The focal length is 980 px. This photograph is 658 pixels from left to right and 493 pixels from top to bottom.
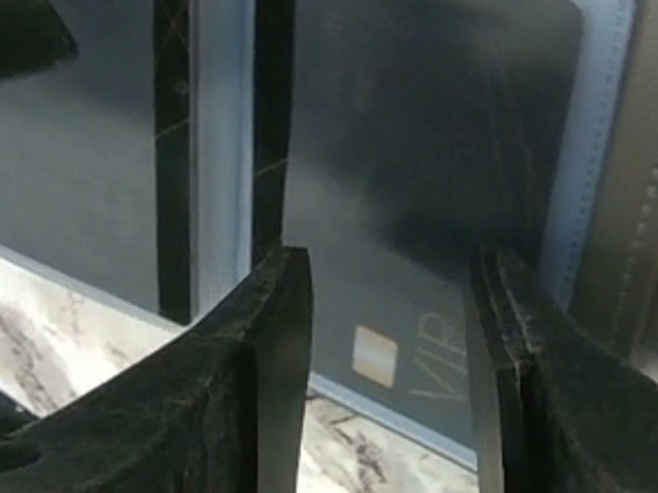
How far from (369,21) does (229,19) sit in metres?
0.025

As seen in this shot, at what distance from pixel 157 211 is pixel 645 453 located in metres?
0.127

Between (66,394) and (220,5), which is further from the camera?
(66,394)

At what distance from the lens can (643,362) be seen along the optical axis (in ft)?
0.490

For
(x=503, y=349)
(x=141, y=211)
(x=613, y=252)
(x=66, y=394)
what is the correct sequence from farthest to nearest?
(x=66, y=394)
(x=141, y=211)
(x=613, y=252)
(x=503, y=349)

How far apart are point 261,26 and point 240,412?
7.7cm

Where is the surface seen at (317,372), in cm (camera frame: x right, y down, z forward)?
(-0.2, 2.3, 18.9)

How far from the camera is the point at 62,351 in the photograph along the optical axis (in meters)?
0.258

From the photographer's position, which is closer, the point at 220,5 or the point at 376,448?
the point at 220,5

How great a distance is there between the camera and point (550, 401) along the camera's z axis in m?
0.089

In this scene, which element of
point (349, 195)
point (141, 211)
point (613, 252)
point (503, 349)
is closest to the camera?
point (503, 349)

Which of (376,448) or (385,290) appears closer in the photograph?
(385,290)

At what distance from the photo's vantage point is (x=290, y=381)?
0.414 ft

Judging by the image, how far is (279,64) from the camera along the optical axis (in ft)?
0.516

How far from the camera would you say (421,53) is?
0.143m

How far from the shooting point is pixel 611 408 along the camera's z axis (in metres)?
0.086

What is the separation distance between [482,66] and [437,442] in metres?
0.074

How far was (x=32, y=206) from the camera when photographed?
20.4 centimetres

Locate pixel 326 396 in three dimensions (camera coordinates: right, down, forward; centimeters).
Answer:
(0.0, 2.8, 19.2)

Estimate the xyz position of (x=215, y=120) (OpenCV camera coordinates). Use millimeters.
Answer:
(-19, -22, 169)

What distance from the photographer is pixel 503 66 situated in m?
0.136

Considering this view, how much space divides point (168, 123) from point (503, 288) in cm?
7.5
